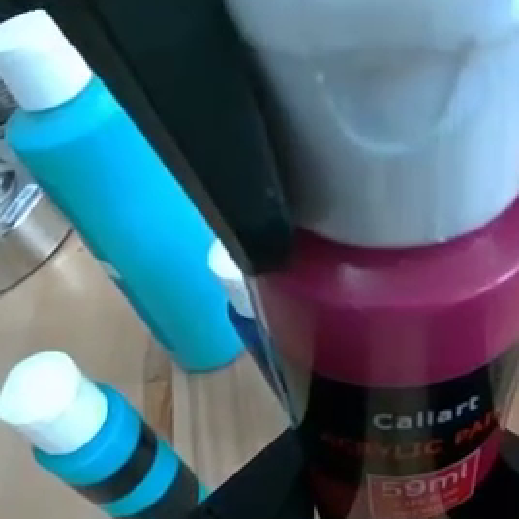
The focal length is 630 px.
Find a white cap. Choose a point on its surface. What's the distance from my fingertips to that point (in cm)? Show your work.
Where the fingertips would meet: pixel (403, 446), depth ~ 10.9 cm
White cap: pixel (51, 405), depth ~ 18.8 cm
Forward = object depth - fingertip depth = 18.8 - 10.9 = 7.9 cm
Right of the fingertips ~ -9.8 cm
Down from the fingertips ~ 0.2 cm
Total distance = sqrt(forward**2 + right**2 + down**2) = sqrt(7.9**2 + (-9.8)**2 + 0.2**2) = 12.6 cm
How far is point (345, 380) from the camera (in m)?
0.062
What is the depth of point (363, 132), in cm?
4.5
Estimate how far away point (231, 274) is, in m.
0.201
